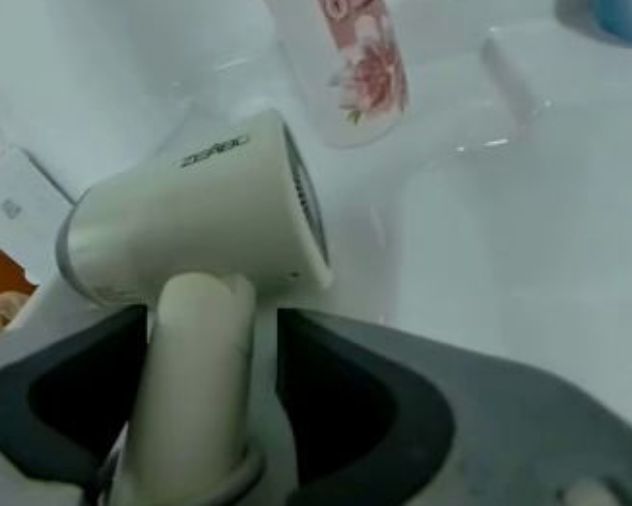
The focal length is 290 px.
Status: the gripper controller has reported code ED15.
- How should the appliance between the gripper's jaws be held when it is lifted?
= It should be held firmly by its handle, without covering the openings at the ends of its barrel.
- The spot at (466, 291) or the dryer at (198, 210), farther from camera?
= spot at (466, 291)
- Which one's nearer, the spot at (156, 35) or the spot at (245, 225)?
= spot at (245, 225)
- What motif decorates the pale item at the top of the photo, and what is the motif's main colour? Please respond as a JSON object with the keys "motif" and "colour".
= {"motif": "flower", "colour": "pink"}
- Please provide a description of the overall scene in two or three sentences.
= A cream-coloured hair dryer is positioned with its handle between the dark jaws of a gripper. Behind it is a glossy white surface with moulded contours, on which a pale item with a floral design is partly visible at the top. A small part of a blue object appears in the upper right corner.
- Please determine how far apart the dryer at (198, 210) and the spot at (287, 280) are. I need it in mm. Digits only.
= 37
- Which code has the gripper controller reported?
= The code is ED15.
